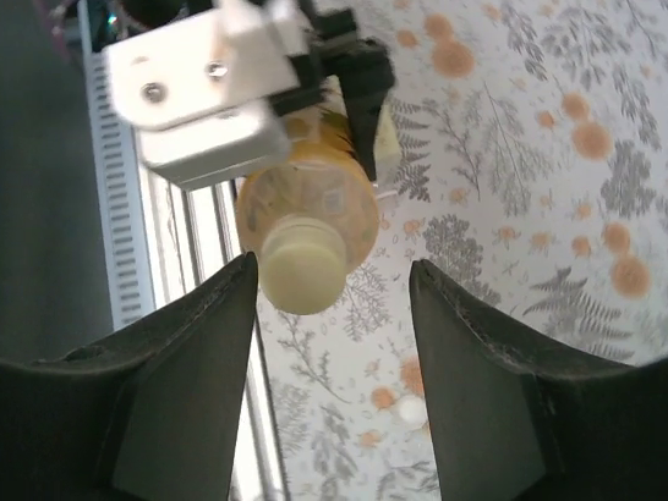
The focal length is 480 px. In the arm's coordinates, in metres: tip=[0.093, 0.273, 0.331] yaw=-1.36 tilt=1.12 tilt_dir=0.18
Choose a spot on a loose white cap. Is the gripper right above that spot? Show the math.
Loose white cap: pixel (410, 408)
Where the gripper would land: (330, 272)
Offset right in the picture ≈ 0.090 m
Offset up in the picture ≈ -0.091 m
Picture right, in the arm's axes = (cos(yaw), sin(yaw)) = (cos(-1.36), sin(-1.36)) = (0.209, -0.978)
Picture up, in the arm's axes = (-sin(yaw), cos(yaw)) = (0.978, 0.209)
Move = offset right × picture right + offset up × picture up = 0.090 × (0.209, -0.978) + (-0.091) × (0.978, 0.209) = (-0.070, -0.107) m
New position = tip + move = (0.093, 0.273) + (-0.070, -0.107) = (0.023, 0.166) m
Length of the move = √((-0.070)² + (-0.107)²) = 0.128 m
Lined up (within 0.02 m)? 0.128 ≥ 0.02, so no
